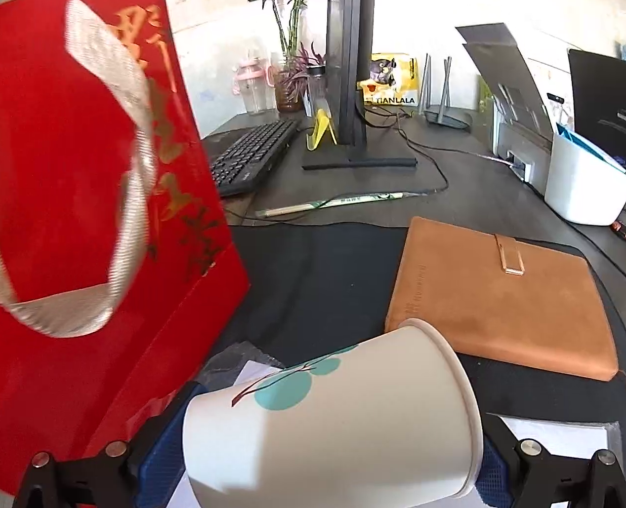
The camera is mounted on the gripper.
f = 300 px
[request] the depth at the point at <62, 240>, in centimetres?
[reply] 10.8 cm
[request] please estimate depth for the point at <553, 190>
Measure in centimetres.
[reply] 36.7 cm
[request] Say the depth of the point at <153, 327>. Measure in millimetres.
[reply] 180 mm
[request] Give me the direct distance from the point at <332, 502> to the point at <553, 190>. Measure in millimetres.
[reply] 516 mm
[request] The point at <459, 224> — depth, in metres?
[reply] 0.355 m
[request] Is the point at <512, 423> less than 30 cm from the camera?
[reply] Yes
